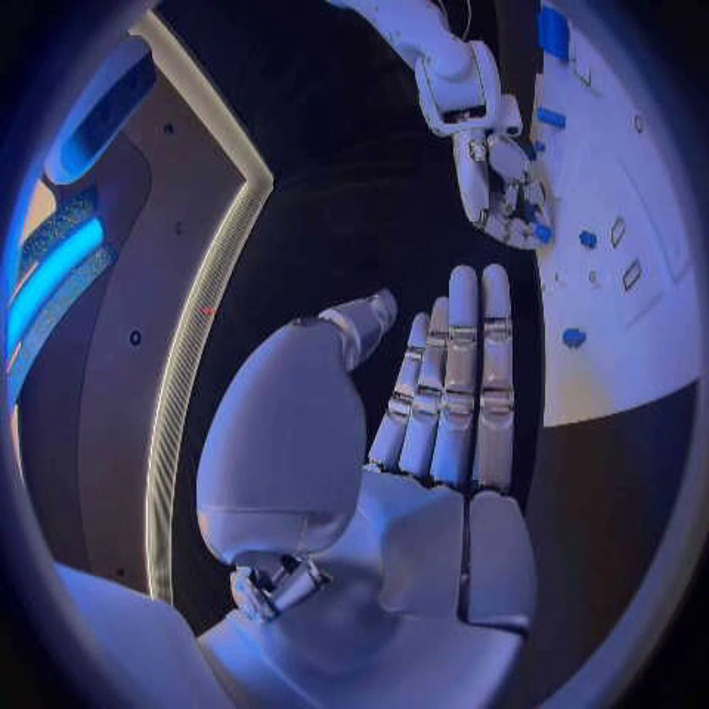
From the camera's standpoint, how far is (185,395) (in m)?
0.649

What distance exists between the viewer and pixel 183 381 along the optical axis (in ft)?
2.137

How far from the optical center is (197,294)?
744mm

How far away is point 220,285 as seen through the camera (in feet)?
2.786

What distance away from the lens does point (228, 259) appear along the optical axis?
0.898 m
